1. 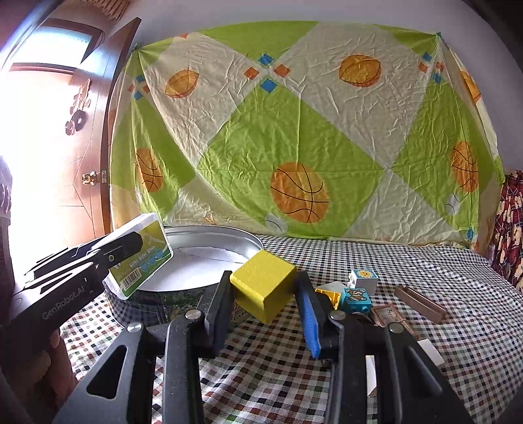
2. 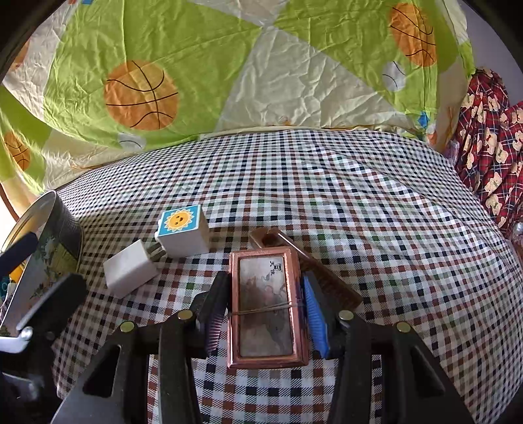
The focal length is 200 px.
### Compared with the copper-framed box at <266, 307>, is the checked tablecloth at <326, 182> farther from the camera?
Yes.

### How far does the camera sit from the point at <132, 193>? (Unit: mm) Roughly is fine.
~256 mm.

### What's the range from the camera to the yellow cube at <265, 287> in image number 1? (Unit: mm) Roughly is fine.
~95 mm.

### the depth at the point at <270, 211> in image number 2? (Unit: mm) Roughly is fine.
~201 mm.

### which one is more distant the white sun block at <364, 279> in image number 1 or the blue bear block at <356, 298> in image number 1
The white sun block.

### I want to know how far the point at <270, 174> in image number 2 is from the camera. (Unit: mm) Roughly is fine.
~251 mm.

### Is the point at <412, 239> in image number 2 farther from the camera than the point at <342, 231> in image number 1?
No.

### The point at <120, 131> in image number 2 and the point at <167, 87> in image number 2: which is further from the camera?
The point at <120, 131> in image number 2.

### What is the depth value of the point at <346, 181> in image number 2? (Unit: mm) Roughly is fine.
~231 mm.

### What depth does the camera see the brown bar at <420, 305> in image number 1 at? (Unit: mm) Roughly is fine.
~203 mm.

